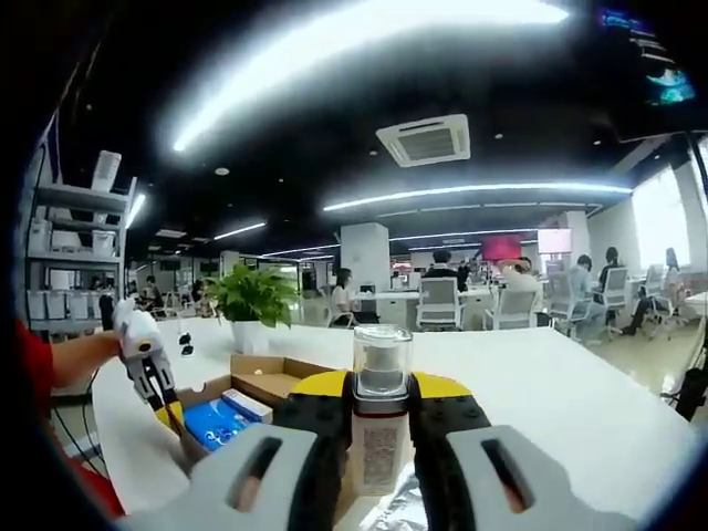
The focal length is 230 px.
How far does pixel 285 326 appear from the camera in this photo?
1.320m

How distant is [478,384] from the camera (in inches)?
18.37

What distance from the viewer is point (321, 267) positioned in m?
5.257

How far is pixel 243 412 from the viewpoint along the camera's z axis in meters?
0.278

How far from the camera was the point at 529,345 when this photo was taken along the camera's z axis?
2.181ft

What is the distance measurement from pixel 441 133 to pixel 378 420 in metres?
2.615

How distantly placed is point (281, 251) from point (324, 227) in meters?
1.203

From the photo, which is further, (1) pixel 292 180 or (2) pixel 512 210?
(2) pixel 512 210

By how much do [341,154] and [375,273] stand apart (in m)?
2.941

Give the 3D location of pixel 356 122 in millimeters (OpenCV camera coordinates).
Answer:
(-169, -1538, 2071)

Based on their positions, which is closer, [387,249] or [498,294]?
[498,294]

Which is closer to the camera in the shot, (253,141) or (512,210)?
(253,141)

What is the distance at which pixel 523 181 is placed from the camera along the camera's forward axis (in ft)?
10.155

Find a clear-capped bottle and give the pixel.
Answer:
(382,409)

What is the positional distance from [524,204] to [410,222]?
8.729 feet

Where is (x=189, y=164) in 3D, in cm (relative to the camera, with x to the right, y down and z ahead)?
(-249.3, -143.9, 218.2)

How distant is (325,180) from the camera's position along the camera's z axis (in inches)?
129.62

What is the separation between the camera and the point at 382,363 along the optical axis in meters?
0.094
